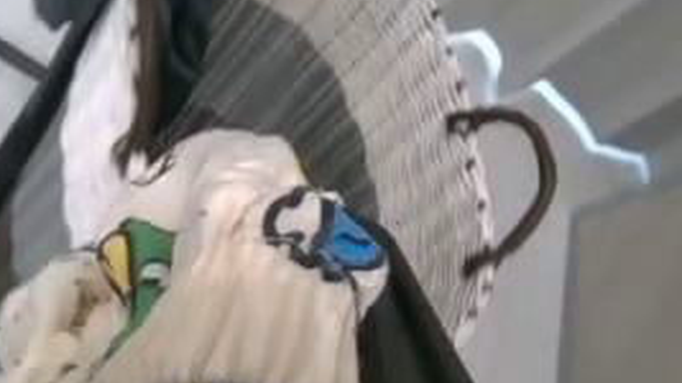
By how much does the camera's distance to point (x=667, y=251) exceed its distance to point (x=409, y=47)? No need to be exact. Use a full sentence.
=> Relative to point (x=409, y=47), point (x=667, y=251) is further back by 0.54 metres.
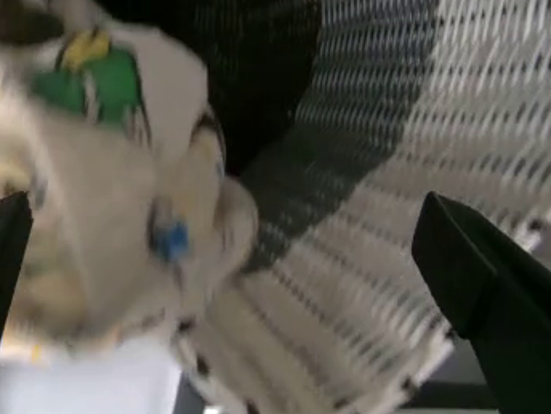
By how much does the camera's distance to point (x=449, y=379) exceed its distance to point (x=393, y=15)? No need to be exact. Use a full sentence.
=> Relative to point (x=393, y=15), point (x=449, y=379) is further back by 0.51 metres.
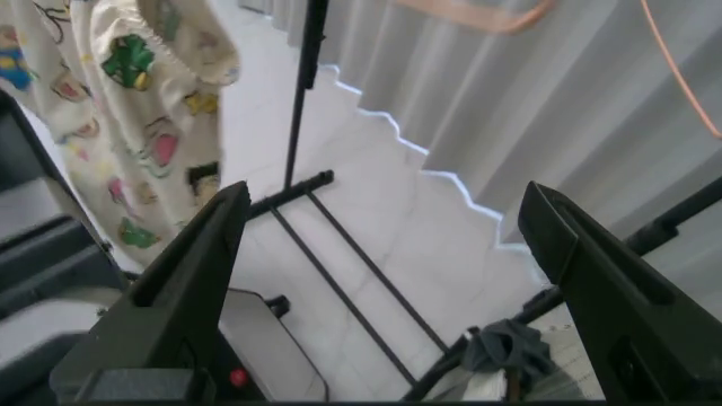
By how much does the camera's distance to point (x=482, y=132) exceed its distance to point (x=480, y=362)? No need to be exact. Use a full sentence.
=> Relative to point (x=480, y=362), point (x=482, y=132) is further back by 0.74 metres.
